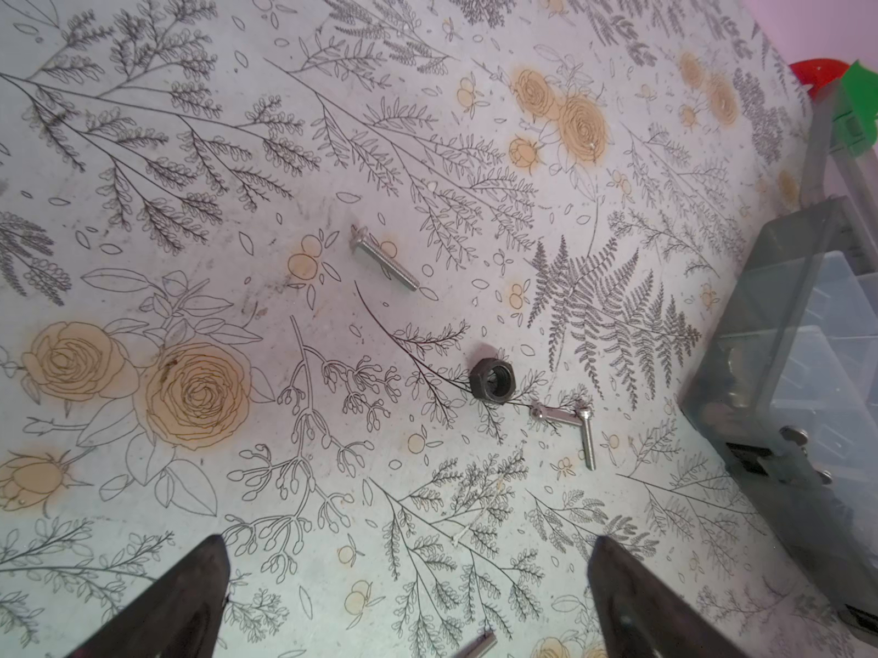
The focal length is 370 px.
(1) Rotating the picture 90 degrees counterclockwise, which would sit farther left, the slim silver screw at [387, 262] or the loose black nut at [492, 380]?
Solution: the slim silver screw
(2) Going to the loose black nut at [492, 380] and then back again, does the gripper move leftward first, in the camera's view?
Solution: no
